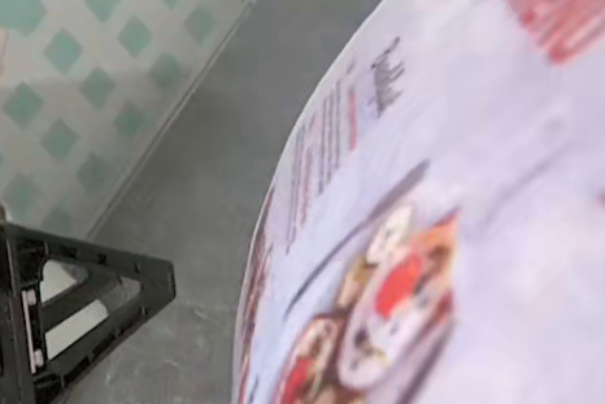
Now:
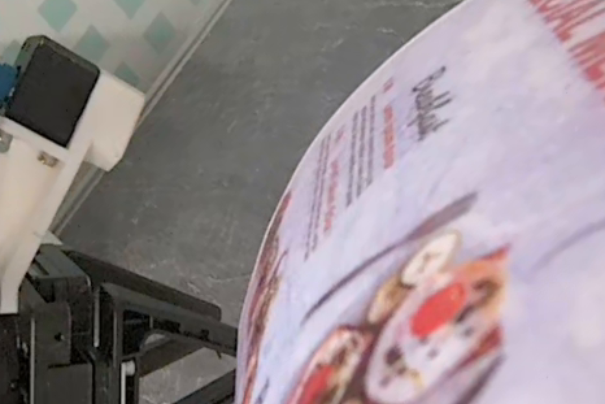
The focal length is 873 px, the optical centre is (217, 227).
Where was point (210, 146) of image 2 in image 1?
[215, 176]
